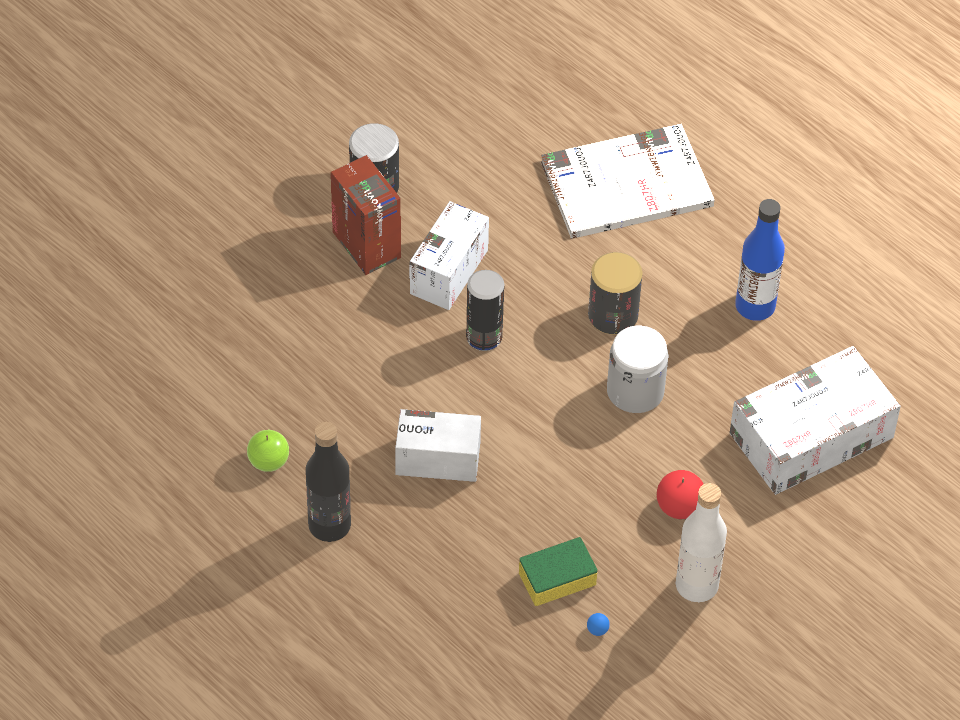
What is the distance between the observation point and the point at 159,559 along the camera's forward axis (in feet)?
14.34

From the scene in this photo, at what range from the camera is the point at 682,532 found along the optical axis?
425.1cm

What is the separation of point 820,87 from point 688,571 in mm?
966

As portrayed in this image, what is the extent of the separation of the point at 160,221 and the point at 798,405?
1.01m

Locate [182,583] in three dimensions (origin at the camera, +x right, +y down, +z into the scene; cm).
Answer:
(-41.2, 30.9, 434.8)

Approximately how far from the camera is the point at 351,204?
4575mm

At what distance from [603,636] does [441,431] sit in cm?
37.4

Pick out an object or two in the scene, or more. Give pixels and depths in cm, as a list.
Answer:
- can (614, 292): 452.1 cm
- bottle (702, 548): 423.2 cm

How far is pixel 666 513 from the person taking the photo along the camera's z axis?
14.440ft

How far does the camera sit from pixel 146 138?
4.81m

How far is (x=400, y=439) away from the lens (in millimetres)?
4409

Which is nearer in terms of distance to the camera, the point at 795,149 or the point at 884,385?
the point at 884,385

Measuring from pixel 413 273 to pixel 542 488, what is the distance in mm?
390

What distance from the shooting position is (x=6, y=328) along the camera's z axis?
180.97 inches

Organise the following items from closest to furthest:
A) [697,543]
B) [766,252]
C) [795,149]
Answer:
[697,543] → [766,252] → [795,149]

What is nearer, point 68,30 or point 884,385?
point 884,385

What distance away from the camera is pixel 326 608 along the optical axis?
432.8cm

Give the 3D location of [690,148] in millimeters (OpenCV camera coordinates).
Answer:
(321, -323, 4795)
